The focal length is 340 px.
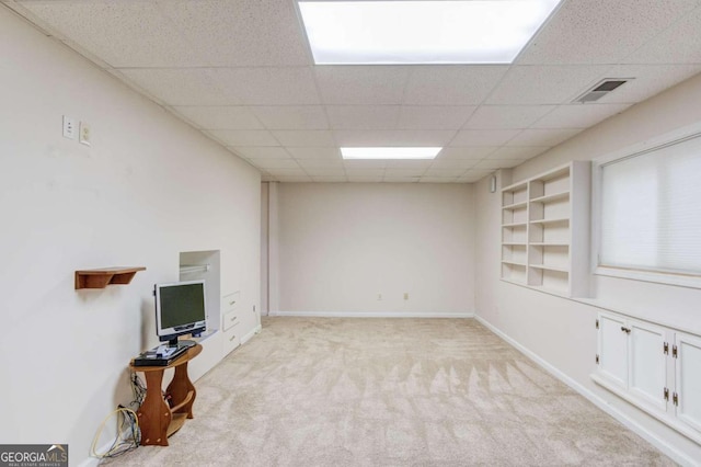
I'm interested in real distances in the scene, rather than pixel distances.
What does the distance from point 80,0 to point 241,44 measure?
2.39ft

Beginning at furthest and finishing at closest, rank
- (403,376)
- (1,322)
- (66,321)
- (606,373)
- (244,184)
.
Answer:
(244,184) > (403,376) > (606,373) > (66,321) > (1,322)

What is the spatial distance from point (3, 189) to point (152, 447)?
6.26 feet

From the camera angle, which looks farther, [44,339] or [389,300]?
[389,300]

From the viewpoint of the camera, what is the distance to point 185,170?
3.30 meters

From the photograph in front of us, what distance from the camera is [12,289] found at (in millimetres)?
1686

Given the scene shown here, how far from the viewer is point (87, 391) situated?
6.97ft

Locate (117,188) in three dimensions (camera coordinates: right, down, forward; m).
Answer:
(-1.64, -0.32, 2.40)

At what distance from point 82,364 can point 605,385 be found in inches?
157

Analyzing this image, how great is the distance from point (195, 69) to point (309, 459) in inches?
106

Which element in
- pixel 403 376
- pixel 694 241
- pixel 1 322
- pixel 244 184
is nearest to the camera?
pixel 1 322

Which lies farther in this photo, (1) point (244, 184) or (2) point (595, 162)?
(1) point (244, 184)

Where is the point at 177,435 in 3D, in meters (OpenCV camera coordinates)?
(-1.29, 1.52, 2.55)

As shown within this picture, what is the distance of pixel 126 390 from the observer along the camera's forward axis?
2.49m

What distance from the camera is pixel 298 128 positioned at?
11.0ft

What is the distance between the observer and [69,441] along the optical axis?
2.01 meters

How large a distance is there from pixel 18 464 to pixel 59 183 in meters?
1.48

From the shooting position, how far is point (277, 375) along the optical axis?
374cm

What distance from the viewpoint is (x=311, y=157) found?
4.51 meters

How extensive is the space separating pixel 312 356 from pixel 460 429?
2.15 meters

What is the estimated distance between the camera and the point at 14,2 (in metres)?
1.60

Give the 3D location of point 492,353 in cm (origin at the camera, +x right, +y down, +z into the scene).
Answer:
(186, 157, 446)

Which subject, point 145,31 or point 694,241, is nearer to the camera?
point 145,31
